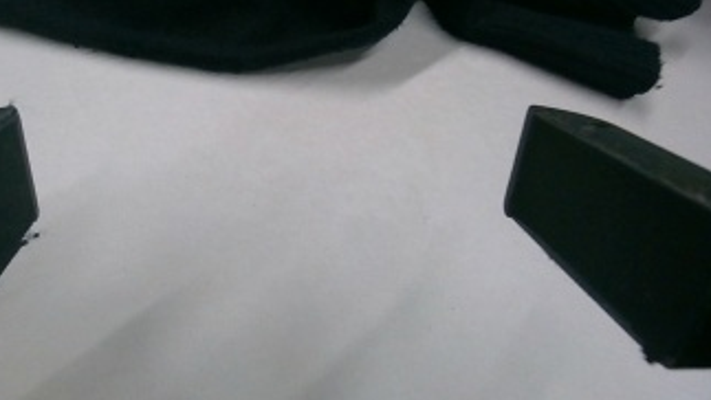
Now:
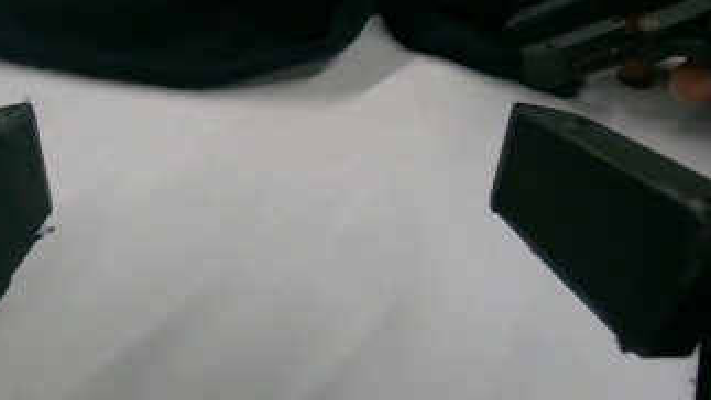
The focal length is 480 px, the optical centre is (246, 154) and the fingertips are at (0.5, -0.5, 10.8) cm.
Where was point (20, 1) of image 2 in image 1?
out of view
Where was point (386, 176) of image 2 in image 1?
[425, 171]
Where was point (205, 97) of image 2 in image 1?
[242, 82]
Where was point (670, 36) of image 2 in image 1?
out of view
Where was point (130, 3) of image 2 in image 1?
out of view
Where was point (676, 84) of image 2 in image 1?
out of view
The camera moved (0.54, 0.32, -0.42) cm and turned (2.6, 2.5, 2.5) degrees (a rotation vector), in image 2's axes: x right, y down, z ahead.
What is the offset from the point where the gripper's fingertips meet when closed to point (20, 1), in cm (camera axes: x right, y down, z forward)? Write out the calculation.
In image 1: out of view, so can't triangulate
Depth by eye ≈ 19.9 cm
Right of the camera = (x - centre x) * depth / focal length = (20 - 246) * 19.9 / 480 = -9.4 cm
Down from the camera = (y - centre y) * depth / focal length = (1 - 154) * 19.9 / 480 = -6.3 cm
From the fingertips = (right, down, depth) - fingertips = (-9.4, -6.3, 19.9) - (0.5, -0.5, 10.8) = (-9.9, -5.8, 9.1) cm
If I closed now, would that point be between the fingertips? no
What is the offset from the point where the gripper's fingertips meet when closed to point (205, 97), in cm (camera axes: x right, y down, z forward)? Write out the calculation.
In image 1: (242, 82)
Lens distortion: small
With the camera's turn undone = (242, 82) rotated by (-2.6, -2.5, -2.5) degrees = (218, 105)
Parallax in x = 218 - 205 = 13 px
Pixels from centre = 218 - 246 = -28 px
Depth = (focal length * move right - pixels from centre * move ahead) / parallax = (480 * 0.54 - (-28) * (-0.42)) / 13 = (259.2 - 11.76) / 13 = 247.44 / 13 = 19.0 cm
Right of the camera = (x - centre x) * depth / focal length = (205 - 246) * 19.0 / 480 = -1.6 cm
Down from the camera = (y - centre y) * depth / focal length = (97 - 154) * 19.0 / 480 = -2.3 cm
From the fingertips = (right, down, depth) - fingertips = (-1.6, -2.3, 19.0) - (0.5, -0.5, 10.8) = (-2.1, -1.8, 8.2) cm
If I closed now, would that point be between the fingertips? no
